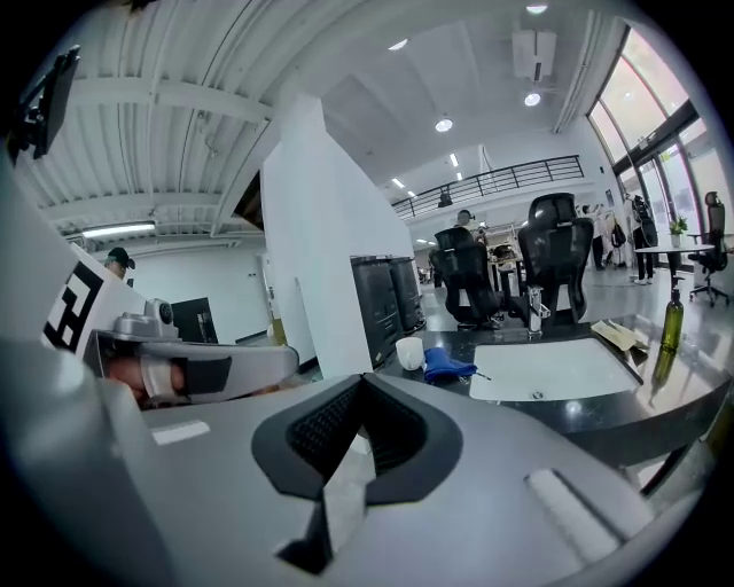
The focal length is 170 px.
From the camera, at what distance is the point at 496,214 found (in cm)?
454.7

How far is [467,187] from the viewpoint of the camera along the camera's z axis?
499.5 centimetres

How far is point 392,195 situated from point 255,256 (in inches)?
236.60

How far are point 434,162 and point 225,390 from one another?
7.368 metres

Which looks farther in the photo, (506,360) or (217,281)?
(217,281)

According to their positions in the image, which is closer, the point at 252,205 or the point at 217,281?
the point at 252,205

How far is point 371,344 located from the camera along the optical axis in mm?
1298

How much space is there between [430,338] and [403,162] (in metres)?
6.722

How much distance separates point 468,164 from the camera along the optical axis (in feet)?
15.712

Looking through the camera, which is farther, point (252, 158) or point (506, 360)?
point (252, 158)

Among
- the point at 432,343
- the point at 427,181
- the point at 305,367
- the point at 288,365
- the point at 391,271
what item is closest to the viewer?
the point at 288,365

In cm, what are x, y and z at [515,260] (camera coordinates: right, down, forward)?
(203.5, -39.3, 190.8)

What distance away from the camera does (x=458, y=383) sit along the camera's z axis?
1.241 feet

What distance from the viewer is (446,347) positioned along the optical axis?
22.66 inches

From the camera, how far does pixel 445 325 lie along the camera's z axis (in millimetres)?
2278

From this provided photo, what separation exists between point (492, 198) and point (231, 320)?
775.8 cm

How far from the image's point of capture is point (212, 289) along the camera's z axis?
2.977 m

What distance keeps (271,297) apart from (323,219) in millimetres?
3791

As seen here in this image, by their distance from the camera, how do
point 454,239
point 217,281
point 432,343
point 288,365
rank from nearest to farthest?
point 288,365, point 432,343, point 454,239, point 217,281

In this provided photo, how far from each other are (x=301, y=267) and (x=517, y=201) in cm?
630.3

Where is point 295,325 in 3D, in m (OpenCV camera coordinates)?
(-0.754, 0.378, 1.747)

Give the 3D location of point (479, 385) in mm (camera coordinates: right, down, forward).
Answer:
(278, 235, 346)

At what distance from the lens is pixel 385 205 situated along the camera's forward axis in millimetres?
3558
